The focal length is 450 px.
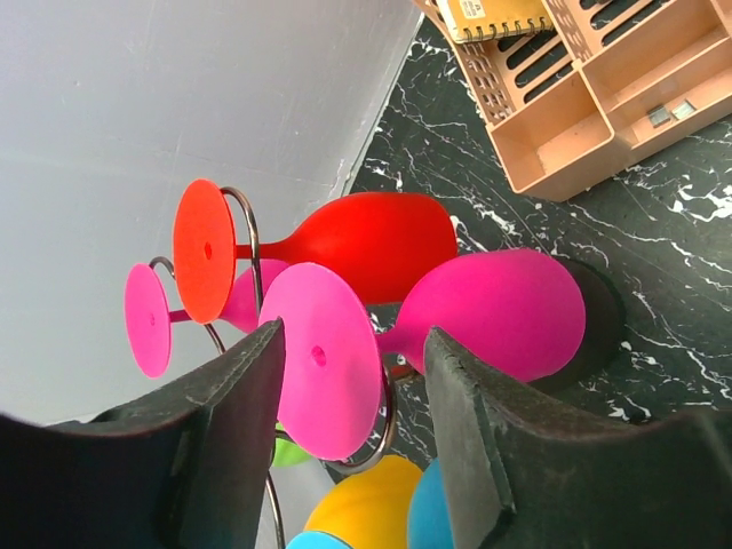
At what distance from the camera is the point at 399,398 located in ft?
1.928

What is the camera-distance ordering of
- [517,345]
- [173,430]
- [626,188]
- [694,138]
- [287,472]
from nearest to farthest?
[173,430]
[517,345]
[694,138]
[626,188]
[287,472]

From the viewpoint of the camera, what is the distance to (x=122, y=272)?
563 mm

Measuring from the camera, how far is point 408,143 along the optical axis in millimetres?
568

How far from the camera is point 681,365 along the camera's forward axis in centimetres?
36.6

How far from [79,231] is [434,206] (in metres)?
0.416

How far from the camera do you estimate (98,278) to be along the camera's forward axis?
548mm

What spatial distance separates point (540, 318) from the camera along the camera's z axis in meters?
0.228

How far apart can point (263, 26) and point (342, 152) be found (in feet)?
0.652

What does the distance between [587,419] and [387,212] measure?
21.7cm

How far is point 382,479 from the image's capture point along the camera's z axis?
13.01 inches

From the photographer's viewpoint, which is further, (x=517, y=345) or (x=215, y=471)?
(x=517, y=345)

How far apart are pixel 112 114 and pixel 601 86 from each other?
455mm

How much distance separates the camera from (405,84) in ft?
1.865

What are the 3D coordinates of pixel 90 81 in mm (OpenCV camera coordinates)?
(-257, -188, 427)

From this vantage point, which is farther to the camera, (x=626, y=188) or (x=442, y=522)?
(x=626, y=188)

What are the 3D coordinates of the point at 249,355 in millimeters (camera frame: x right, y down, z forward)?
(-27, 19, 111)
